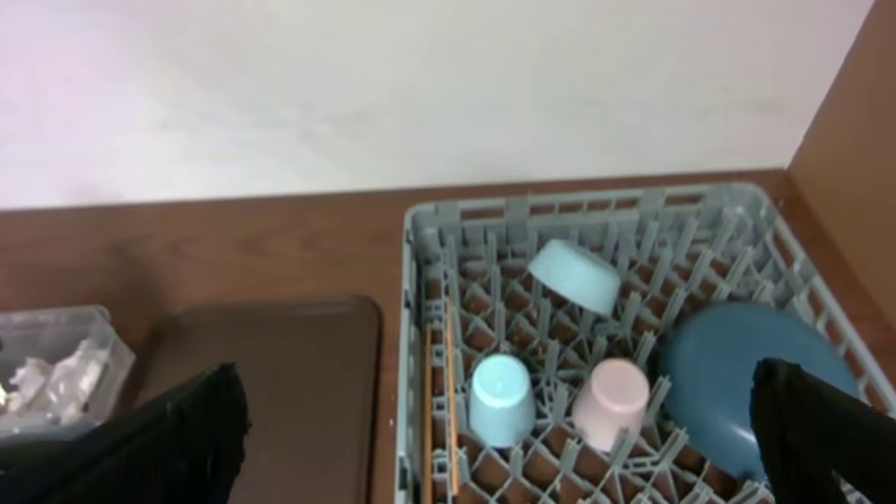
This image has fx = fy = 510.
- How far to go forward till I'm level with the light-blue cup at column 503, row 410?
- 300 mm
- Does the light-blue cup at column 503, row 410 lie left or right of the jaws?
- right
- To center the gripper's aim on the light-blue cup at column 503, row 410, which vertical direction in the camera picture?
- down
